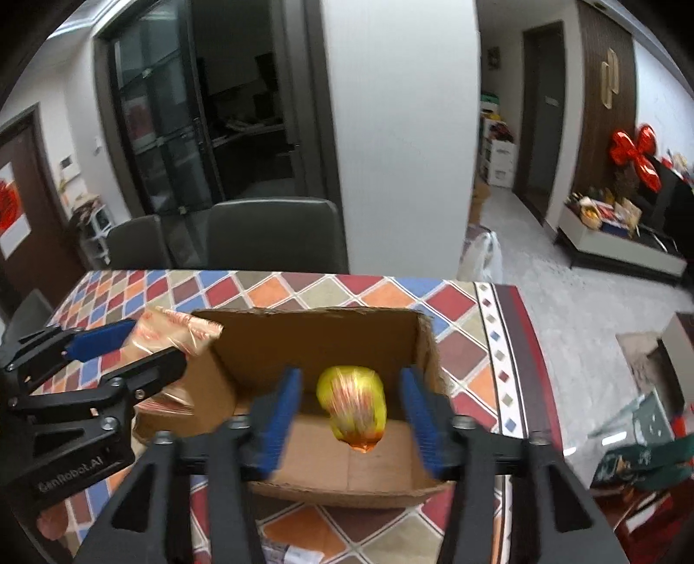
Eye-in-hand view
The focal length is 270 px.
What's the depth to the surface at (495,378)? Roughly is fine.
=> 0.3m, roughly.
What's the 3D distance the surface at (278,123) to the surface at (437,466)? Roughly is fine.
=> Somewhere around 3.4m.
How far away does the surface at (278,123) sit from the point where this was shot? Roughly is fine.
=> I'd say 2.6m.
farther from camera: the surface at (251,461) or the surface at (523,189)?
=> Probably the surface at (523,189).
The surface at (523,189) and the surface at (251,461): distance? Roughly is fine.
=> Roughly 3.5m in a straight line.
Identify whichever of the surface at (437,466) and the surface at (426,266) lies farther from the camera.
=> The surface at (426,266).
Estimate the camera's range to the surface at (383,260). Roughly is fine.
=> Estimated at 1.4m.
